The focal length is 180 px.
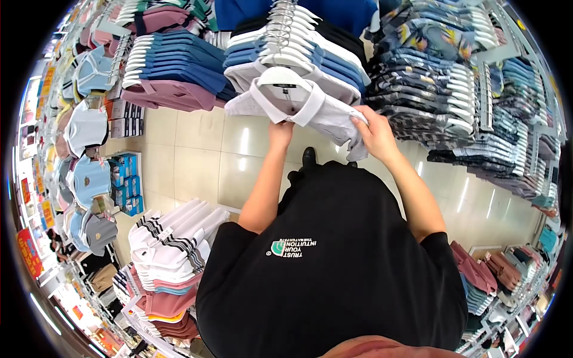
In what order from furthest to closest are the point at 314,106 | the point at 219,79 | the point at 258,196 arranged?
the point at 219,79, the point at 258,196, the point at 314,106

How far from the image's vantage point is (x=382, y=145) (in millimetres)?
343

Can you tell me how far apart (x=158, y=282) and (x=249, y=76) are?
3.369 ft

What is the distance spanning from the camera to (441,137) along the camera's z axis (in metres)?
0.537

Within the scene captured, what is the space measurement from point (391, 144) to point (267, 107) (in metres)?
0.294

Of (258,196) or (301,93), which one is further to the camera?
(258,196)

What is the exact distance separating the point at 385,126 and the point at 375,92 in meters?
0.324

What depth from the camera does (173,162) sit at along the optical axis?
1695 mm

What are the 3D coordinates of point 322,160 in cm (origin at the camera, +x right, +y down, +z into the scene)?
(27.3, -23.7, 161.6)

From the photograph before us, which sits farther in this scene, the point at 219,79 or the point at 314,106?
the point at 219,79

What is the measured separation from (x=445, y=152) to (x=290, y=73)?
105.5 cm

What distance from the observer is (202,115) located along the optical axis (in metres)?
1.531

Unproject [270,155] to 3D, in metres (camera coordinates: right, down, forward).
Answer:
(-0.056, -0.081, 0.472)

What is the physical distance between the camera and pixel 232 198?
173.1cm

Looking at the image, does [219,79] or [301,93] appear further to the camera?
[219,79]

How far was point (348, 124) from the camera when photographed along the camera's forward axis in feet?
1.283

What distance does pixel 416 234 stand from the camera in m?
0.363

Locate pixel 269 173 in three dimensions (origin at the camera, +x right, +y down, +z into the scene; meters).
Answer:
(-0.056, -0.035, 0.471)

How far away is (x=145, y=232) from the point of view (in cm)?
79.2

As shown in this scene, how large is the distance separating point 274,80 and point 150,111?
7.271 ft

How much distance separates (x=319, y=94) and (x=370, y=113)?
0.371 ft

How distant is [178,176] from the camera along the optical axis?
5.699ft

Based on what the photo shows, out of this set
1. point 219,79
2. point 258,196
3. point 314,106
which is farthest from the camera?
point 219,79
